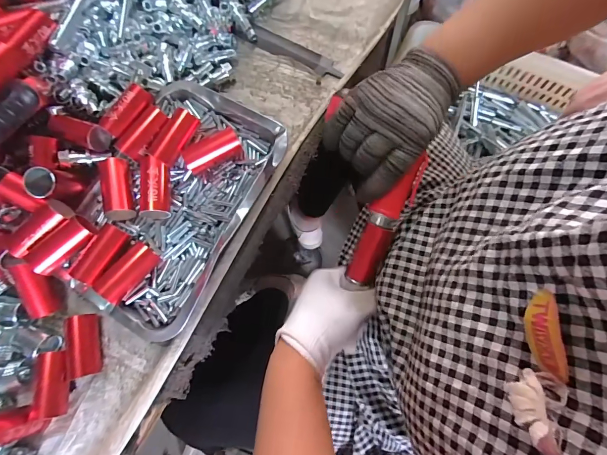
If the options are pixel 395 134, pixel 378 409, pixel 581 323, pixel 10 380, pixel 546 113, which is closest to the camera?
pixel 581 323

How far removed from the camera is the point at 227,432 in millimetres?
458

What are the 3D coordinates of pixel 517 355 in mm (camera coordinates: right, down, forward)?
(114, 68, 173)

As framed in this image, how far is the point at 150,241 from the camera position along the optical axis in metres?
0.35

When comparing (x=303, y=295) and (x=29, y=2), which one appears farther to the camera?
(x=29, y=2)

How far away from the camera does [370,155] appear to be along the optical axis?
0.950ft

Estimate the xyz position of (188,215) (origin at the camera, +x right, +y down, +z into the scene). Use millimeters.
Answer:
(-127, -13, 360)

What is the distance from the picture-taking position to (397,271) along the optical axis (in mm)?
305

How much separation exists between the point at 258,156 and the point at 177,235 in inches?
4.91

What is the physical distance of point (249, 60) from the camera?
419 mm

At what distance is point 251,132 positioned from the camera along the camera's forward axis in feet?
1.22

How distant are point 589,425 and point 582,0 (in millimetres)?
323

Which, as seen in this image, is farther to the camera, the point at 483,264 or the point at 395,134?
the point at 395,134

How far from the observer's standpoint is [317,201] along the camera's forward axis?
81.3cm

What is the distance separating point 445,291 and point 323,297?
0.12m

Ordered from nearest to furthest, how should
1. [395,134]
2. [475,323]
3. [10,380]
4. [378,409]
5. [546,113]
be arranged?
[475,323] → [395,134] → [10,380] → [378,409] → [546,113]

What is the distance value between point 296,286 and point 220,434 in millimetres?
436

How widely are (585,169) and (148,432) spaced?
422mm

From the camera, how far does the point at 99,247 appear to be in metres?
0.32

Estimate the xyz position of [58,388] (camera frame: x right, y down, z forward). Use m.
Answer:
(-0.240, 0.158, 0.319)

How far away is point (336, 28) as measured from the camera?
41.5 centimetres

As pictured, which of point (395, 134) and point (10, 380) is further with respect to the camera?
point (10, 380)

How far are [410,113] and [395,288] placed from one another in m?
0.15
